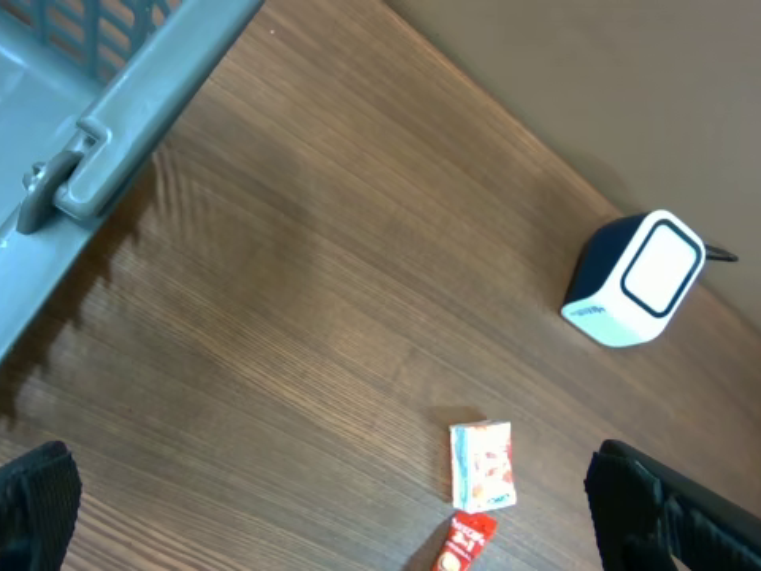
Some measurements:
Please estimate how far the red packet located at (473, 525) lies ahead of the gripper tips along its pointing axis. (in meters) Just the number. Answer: 0.237
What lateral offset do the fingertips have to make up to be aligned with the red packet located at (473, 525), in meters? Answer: 0.118 right
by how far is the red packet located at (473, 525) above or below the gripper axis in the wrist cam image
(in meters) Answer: 0.309 down
